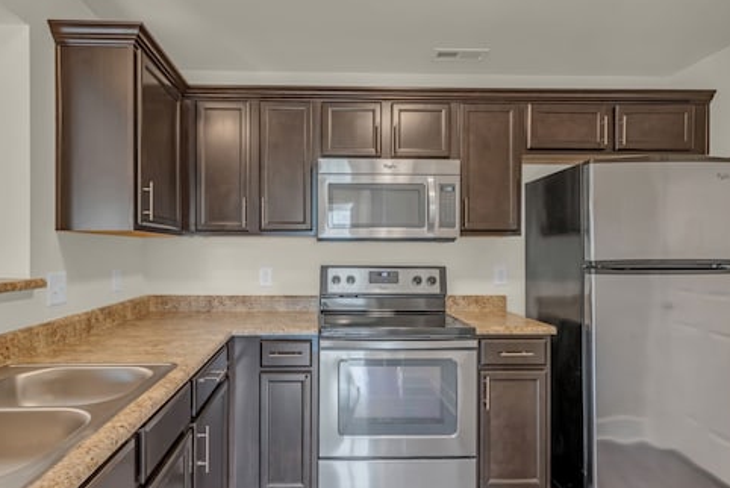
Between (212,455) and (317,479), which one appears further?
(317,479)

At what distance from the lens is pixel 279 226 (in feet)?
9.35

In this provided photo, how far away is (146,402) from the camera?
4.00ft

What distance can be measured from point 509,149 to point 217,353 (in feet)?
6.51

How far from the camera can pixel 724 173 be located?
7.98ft

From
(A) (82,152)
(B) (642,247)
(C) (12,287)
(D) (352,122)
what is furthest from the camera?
(D) (352,122)

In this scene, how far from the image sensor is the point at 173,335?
219 cm

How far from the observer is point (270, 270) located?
10.2 ft

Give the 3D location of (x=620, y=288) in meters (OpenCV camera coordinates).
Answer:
(1.19, 0.21, 2.41)

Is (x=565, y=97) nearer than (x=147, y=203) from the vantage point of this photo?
No

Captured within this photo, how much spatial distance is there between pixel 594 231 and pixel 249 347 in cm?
177

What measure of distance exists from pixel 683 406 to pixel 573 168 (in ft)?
4.05

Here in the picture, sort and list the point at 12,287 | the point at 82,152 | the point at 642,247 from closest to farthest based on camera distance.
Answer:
the point at 12,287 < the point at 82,152 < the point at 642,247

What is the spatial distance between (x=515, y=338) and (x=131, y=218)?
192 centimetres

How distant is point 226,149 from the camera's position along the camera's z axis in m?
2.83

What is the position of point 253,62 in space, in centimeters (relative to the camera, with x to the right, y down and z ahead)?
(-67, -108, 294)

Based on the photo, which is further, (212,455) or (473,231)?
(473,231)

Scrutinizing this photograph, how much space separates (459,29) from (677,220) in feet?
4.55

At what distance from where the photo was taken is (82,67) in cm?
195

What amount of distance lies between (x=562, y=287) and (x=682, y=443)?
0.88 meters

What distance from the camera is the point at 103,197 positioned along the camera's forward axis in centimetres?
195

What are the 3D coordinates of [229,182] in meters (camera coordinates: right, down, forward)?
(-0.79, -0.35, 2.83)

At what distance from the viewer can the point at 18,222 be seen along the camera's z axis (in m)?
1.74
